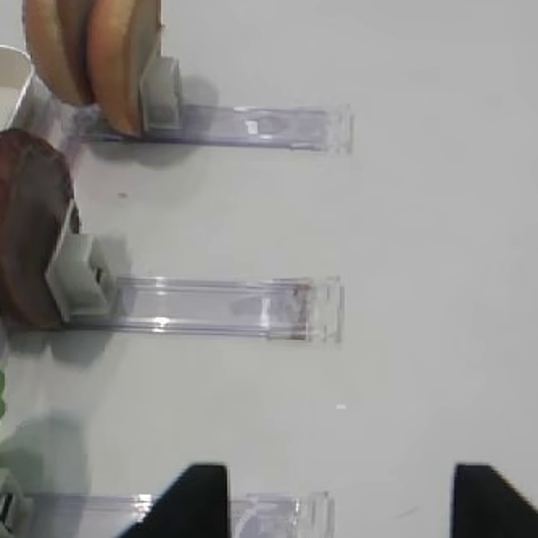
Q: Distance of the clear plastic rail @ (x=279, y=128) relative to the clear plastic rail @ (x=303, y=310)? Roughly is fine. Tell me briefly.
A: I get 15 centimeters.
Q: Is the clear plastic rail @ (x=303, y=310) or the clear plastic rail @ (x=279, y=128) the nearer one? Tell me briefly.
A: Closer: the clear plastic rail @ (x=303, y=310)
